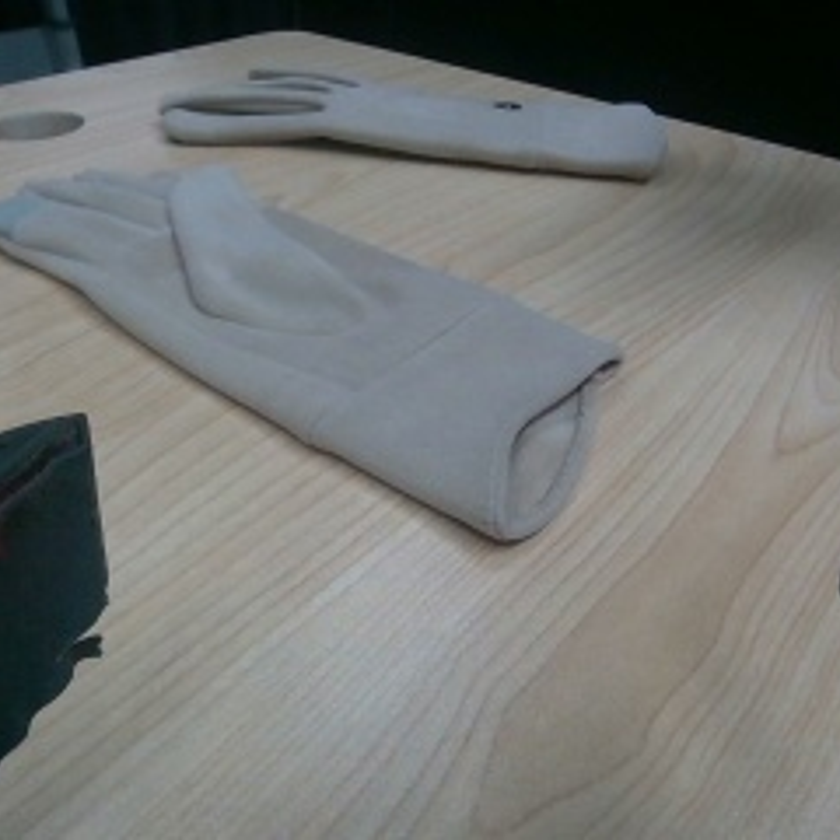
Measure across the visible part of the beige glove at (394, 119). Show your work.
Real size ≈ 24.6 cm
Edges: (166, 101), (665, 141)
Size in the image = √((665 - 166)² + (141 - 101)²) = 501 px
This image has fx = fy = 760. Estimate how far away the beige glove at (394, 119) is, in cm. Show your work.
Depth = focal length · real size / size in the image = 760 · 24.6 / 501 = 37.3 cm
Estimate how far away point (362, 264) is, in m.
0.275
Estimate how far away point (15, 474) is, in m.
0.074
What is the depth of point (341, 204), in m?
0.321
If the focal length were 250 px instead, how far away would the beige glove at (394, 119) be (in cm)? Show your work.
Depth = focal length · real size / size in the image = 250 · 24.6 / 501 = 12.3 cm
